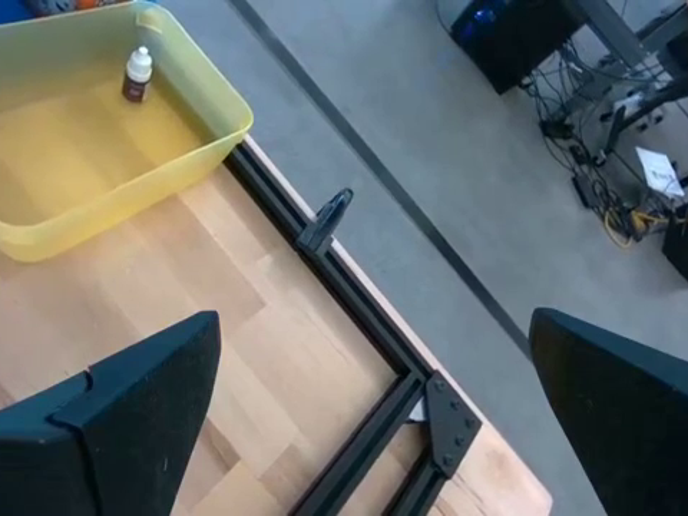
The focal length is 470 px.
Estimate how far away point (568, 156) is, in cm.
250.5
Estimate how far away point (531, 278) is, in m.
1.894
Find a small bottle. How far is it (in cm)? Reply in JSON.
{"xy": [139, 66], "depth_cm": 34.7}
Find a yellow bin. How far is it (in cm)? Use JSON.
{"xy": [53, 156], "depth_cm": 32.5}
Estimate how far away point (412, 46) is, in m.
2.238
